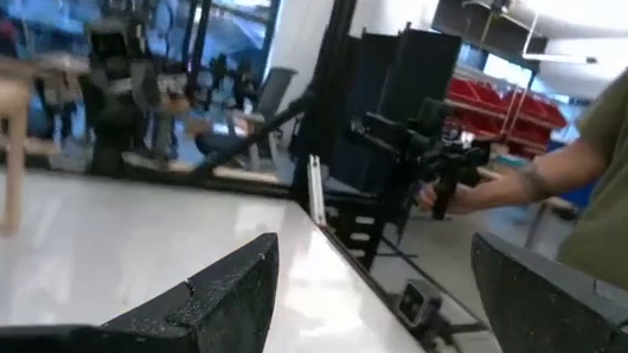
Input: Tell me the distance between the spot at pixel (307,305) and the spot at pixel (46,17).
A. 1265.8 cm B. 587.6 cm C. 400.4 cm D. 862.5 cm
Output: C
Input: So which is further, the spot at pixel (307,305) or the spot at pixel (126,128)?
A. the spot at pixel (307,305) B. the spot at pixel (126,128)
Output: B
Input: Let me know the depth of the spot at pixel (587,286).
A. 6.8 cm B. 3.2 cm
Output: A
